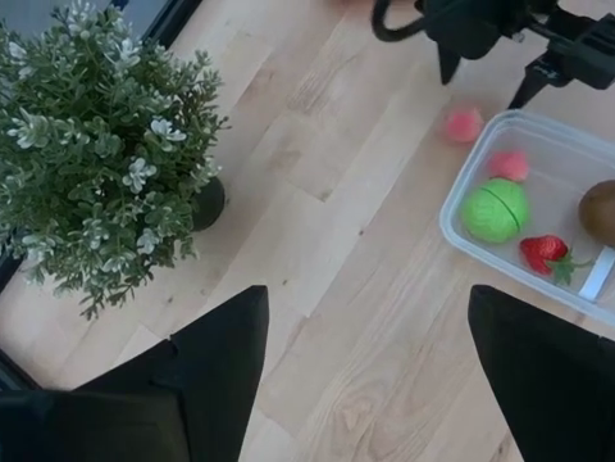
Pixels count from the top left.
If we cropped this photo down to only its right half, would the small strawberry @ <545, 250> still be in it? yes
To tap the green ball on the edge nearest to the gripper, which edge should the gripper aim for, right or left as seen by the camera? left
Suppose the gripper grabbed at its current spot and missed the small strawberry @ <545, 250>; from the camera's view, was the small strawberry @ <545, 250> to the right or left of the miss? right
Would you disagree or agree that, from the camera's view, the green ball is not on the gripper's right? disagree
